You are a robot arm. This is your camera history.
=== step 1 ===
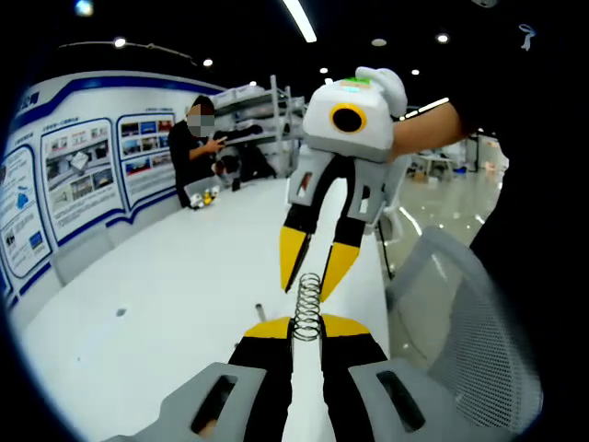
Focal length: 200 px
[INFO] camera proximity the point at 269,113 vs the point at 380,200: The point at 380,200
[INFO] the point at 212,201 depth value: 1.3 meters
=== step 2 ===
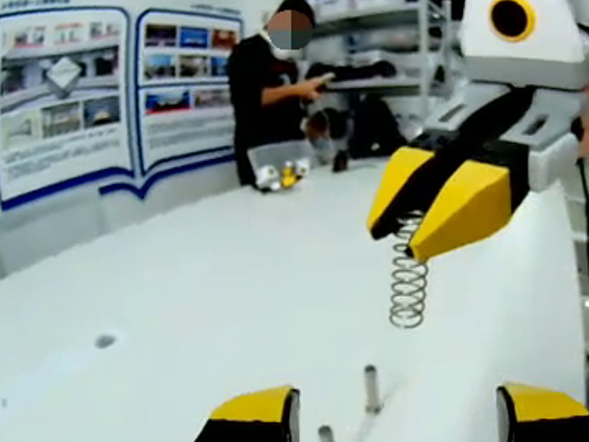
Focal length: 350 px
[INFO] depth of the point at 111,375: 0.4 meters
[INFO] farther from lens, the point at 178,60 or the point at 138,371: The point at 178,60
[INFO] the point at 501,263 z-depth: 0.6 meters
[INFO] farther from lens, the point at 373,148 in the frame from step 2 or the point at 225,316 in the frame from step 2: The point at 373,148 in the frame from step 2
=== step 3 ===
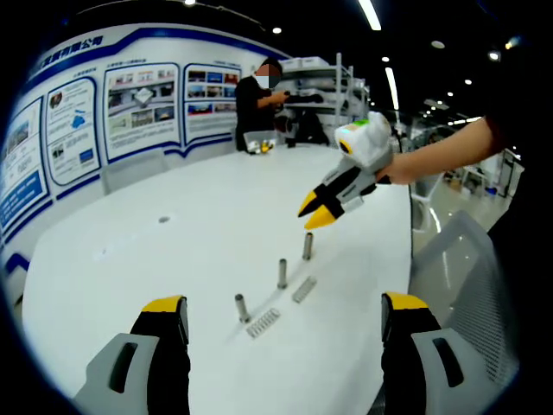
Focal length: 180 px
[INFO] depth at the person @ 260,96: 1.4 meters
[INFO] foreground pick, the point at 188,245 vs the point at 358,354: The point at 358,354
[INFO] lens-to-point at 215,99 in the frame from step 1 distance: 2.2 meters
